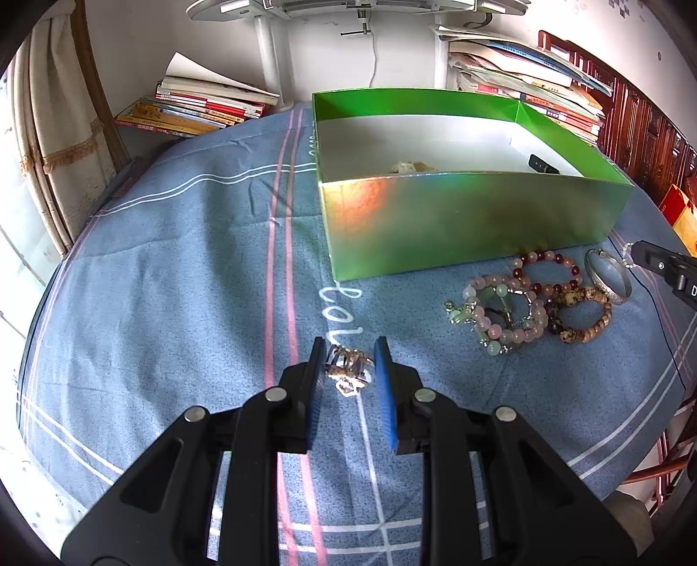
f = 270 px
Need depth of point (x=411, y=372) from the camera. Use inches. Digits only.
3.6

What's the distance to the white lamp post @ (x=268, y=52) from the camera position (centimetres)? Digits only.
35.4

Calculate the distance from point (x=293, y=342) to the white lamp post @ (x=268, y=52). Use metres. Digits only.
0.513

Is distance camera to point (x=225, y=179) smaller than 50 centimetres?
Yes

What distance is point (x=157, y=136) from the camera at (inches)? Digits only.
15.4

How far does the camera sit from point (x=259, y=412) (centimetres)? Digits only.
6.8

